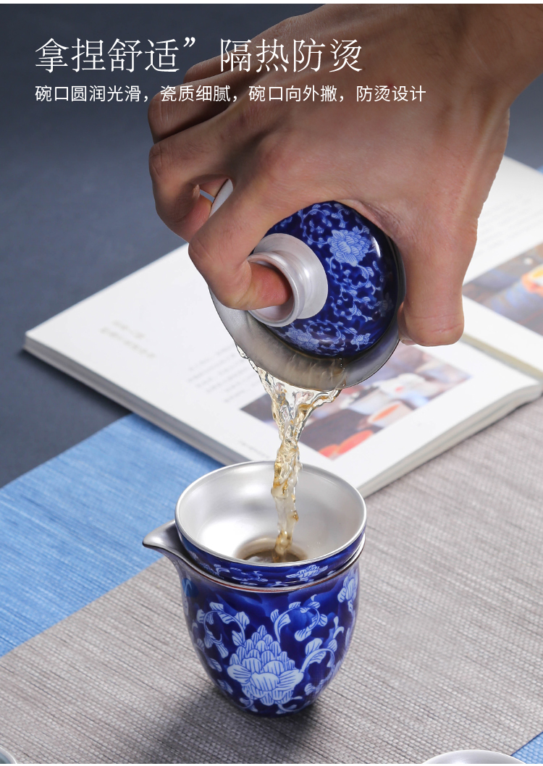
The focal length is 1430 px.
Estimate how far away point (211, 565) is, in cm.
59.6
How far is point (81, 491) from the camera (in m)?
0.78
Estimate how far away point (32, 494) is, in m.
0.78
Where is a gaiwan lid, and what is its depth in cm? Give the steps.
Pixel: (323, 300)
Opposite edges: (306, 386), (342, 205)
Apparent size = sqrt((342 - 306)^2 + (386 - 205)^2) = 185 px
True size ≈ 7.5 cm
Distance from the camera = focal length * true size / apparent size = 1430 * 7.5 / 185 = 58.0 cm
